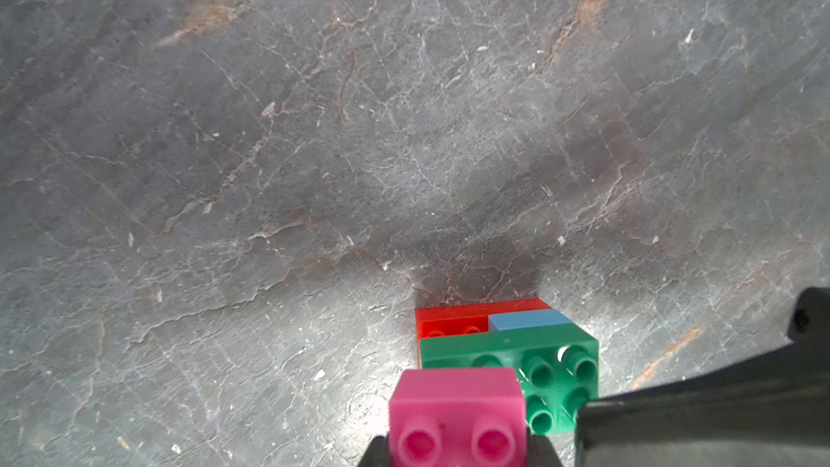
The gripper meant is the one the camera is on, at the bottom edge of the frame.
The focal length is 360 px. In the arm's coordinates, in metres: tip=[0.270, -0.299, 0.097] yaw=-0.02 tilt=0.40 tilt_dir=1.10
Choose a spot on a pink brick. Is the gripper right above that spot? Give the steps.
Pink brick: at (457, 457)
Spot straight below the gripper: (454, 463)
Offset right in the image ~ -0.001 m
Offset up in the image ~ 0.010 m
Image right, in the arm's axes = (cos(yaw), sin(yaw)) = (cos(-0.02), sin(-0.02)) = (1.000, -0.020)
Image up, in the arm's axes = (-sin(yaw), cos(yaw)) = (0.020, 1.000)
Move = offset right * image right + offset up * image up = -0.001 * (1.000, -0.020) + 0.010 * (0.020, 1.000) = (-0.001, 0.010) m
Target = tip + move = (0.270, -0.299) + (-0.001, 0.010) = (0.269, -0.289) m
Length of the move = sqrt((-0.001)**2 + 0.010**2) = 0.010 m
Lined up (within 0.02 m)? 0.010 < 0.02, so yes
